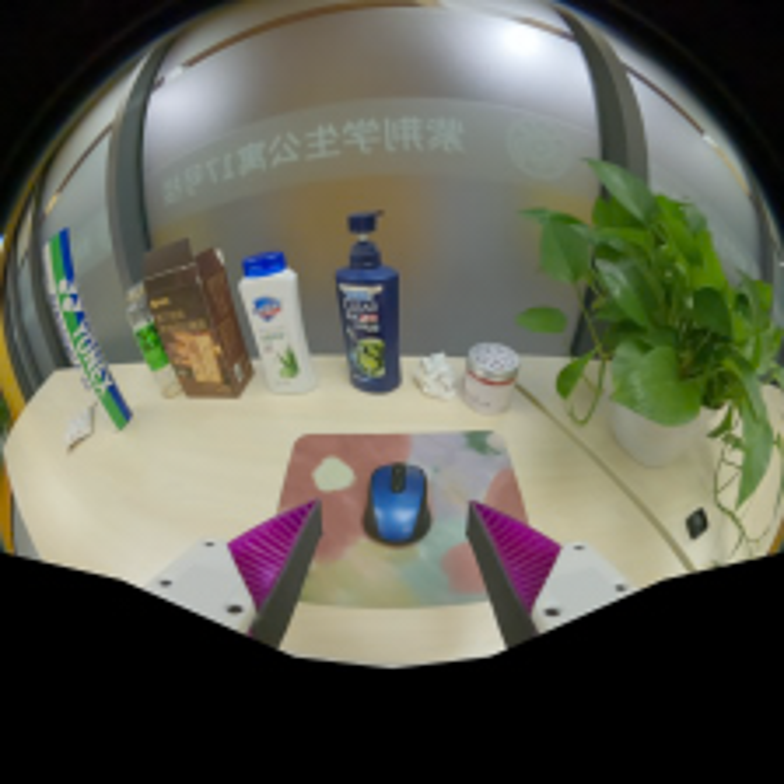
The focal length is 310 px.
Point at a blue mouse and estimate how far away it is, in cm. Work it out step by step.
Location: (397, 502)
Opposite edges: (365, 504), (425, 504)
Apparent size = 425 − 365 = 60 px
Physical size ≈ 5.4 cm
Distance from the camera = focal length × physical size ÷ apparent size = 310 × 5.4 ÷ 60 = 27.9 cm
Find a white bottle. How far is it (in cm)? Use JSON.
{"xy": [267, 316], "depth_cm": 36.0}
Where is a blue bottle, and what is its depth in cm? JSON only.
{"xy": [362, 295], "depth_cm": 34.0}
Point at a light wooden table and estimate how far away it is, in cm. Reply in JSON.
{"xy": [176, 474], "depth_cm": 31.9}
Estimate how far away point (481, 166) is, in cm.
37.6
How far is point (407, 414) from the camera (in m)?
0.399
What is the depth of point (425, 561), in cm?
24.6
